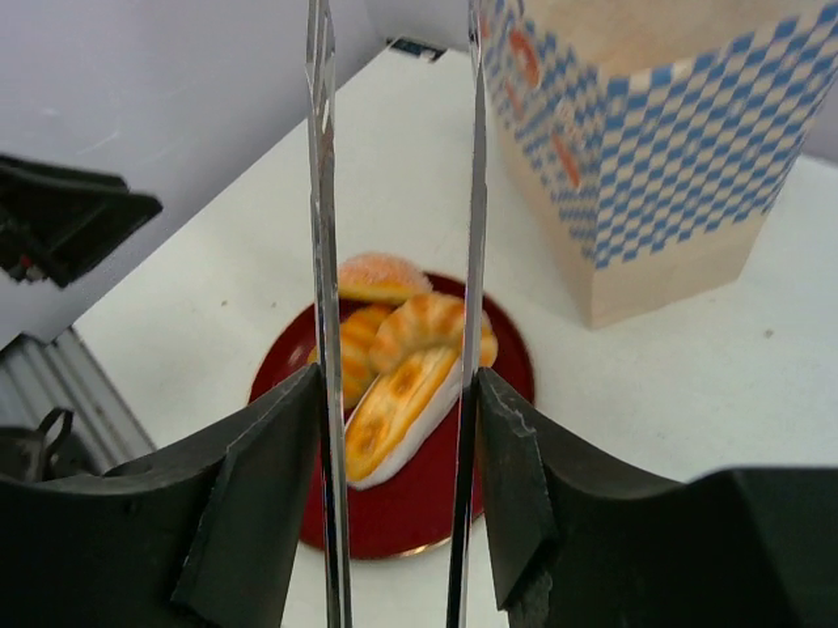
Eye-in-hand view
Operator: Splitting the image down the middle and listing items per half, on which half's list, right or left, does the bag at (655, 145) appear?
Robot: Right
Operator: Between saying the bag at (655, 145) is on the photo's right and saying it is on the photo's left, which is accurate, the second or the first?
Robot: The first
